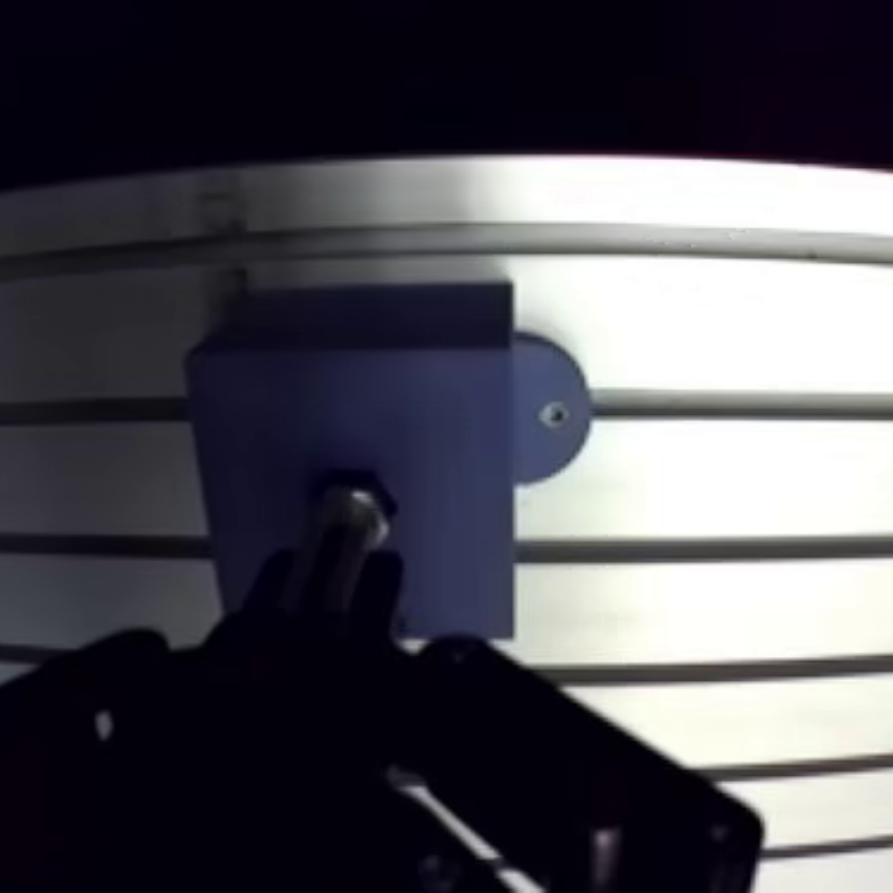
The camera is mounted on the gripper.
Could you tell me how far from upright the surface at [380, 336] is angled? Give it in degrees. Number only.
1
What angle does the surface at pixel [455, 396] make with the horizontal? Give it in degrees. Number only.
2
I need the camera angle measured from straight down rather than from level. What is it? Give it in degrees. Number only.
23
